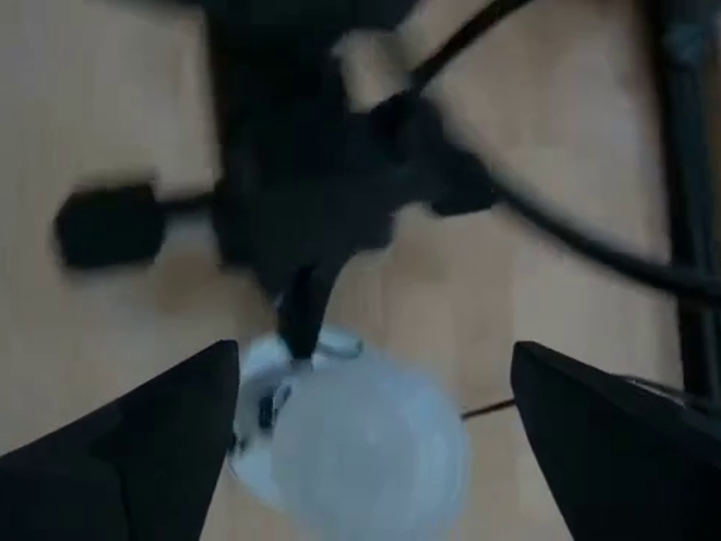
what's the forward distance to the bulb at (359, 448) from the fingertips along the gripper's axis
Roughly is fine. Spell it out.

One centimetre.

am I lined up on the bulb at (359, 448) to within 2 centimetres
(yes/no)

No.

